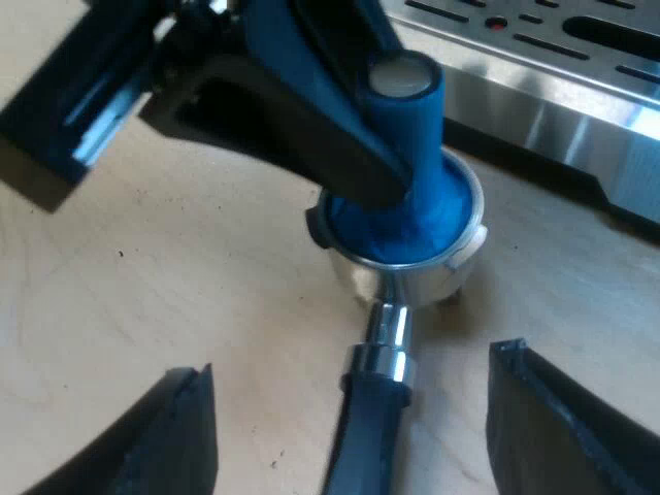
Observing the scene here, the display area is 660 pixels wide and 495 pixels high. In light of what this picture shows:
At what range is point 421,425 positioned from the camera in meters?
0.241

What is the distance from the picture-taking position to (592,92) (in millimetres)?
267

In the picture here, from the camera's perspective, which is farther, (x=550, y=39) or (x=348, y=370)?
(x=550, y=39)

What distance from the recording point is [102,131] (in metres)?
0.135

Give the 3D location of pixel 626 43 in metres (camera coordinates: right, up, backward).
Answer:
(0.132, 0.099, -0.292)

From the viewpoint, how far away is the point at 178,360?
0.272 metres

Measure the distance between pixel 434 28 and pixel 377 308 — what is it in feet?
0.505

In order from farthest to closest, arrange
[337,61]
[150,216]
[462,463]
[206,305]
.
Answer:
1. [150,216]
2. [206,305]
3. [462,463]
4. [337,61]

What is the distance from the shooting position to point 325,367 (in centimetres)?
26.1

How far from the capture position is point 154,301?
0.293 m

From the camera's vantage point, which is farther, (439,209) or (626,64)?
(626,64)

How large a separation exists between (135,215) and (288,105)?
0.191m

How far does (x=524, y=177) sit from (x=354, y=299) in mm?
110

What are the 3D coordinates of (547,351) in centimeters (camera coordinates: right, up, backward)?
(8.4, -3.7, -25.5)

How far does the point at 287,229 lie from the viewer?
1.024 feet

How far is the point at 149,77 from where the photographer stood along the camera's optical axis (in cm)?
15.1

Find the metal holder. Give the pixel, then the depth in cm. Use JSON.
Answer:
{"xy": [408, 270], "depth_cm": 21.2}

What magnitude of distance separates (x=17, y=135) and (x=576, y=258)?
231 millimetres
